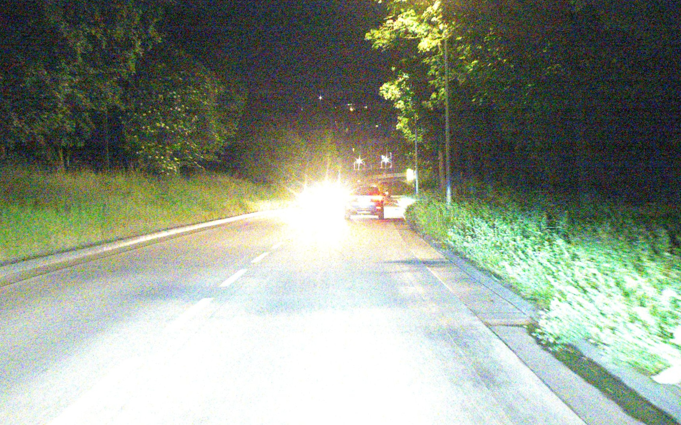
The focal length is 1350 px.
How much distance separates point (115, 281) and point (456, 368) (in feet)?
34.9

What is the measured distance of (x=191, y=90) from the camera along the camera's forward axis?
54.8 meters

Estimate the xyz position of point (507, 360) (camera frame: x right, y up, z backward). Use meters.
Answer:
(1.43, -1.25, -11.57)

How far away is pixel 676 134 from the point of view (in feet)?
150

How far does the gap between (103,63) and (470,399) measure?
102ft

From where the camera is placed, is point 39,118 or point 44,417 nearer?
point 44,417

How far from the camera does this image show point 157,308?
16305mm

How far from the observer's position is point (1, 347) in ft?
41.1

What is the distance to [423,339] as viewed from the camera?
1307 centimetres

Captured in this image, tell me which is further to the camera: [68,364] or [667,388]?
[68,364]

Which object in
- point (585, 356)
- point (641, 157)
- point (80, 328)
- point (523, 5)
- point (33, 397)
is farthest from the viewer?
point (641, 157)

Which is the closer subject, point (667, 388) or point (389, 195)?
point (667, 388)

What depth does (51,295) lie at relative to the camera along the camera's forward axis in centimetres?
1838

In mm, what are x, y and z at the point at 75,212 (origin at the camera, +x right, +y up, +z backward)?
(-5684, 11, -29050)

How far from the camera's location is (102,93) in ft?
126

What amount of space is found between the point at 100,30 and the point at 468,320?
68.5 feet

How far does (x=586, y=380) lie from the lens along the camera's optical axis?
34.1 feet

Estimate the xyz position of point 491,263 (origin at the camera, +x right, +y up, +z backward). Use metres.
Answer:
(2.33, -0.78, -20.91)

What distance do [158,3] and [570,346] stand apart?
2767 centimetres

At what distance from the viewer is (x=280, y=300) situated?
17.5 meters

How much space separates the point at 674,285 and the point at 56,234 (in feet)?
56.8

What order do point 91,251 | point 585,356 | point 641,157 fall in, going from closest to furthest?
point 585,356, point 91,251, point 641,157

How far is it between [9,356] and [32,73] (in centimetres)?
1999
